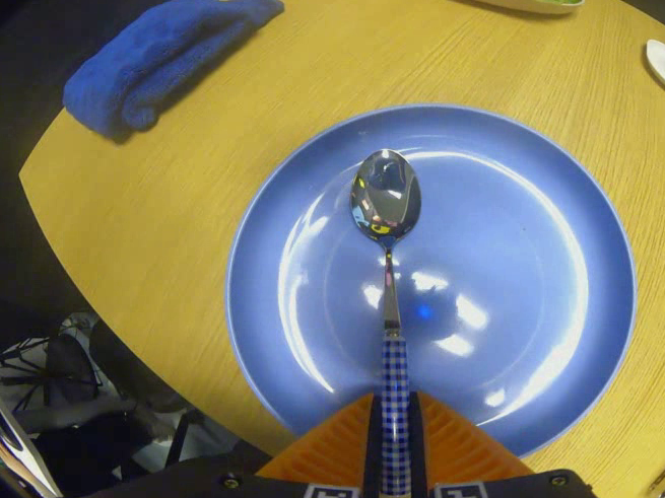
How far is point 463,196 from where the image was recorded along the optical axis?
169 millimetres

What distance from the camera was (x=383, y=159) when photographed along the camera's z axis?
0.17 metres

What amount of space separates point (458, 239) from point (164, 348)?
19.7cm

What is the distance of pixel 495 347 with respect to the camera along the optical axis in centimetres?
14.9

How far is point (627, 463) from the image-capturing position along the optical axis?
110 millimetres

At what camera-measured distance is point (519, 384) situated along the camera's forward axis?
13.9 cm

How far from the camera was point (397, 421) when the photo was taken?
11.6cm

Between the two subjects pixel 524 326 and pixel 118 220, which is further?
pixel 118 220

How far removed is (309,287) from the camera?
17.1cm

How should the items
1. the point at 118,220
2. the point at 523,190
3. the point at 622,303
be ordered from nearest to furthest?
the point at 622,303
the point at 523,190
the point at 118,220

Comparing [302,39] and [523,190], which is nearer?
[523,190]

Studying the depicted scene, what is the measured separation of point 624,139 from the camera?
16.7 cm

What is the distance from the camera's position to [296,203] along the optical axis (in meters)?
0.17

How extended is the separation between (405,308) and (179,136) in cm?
22.3

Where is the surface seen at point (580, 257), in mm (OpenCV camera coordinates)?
(135, 3, 146)

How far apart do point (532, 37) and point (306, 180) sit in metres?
0.27

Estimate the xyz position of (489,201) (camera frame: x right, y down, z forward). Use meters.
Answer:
(0.084, -0.031, 0.165)

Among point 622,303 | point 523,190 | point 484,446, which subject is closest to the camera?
point 484,446

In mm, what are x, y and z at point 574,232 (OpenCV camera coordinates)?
(132, -13, 149)

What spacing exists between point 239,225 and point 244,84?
0.537 feet

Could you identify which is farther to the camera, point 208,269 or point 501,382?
point 208,269

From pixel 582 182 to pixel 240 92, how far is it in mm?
249

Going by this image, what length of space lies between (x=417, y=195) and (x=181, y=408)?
679 mm
